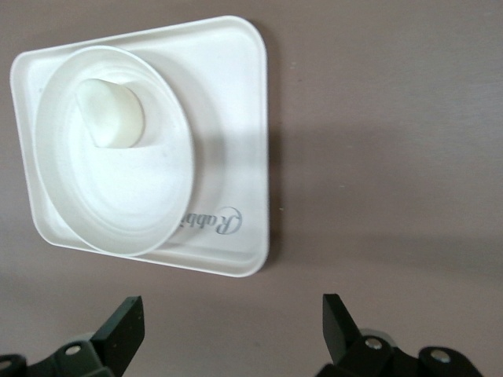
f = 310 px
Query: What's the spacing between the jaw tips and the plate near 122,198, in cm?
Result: 21.3
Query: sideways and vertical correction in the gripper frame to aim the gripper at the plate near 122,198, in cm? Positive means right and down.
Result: -12.7, -3.2
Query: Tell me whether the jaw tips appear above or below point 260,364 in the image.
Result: above
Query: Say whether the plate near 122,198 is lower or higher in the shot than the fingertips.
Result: higher
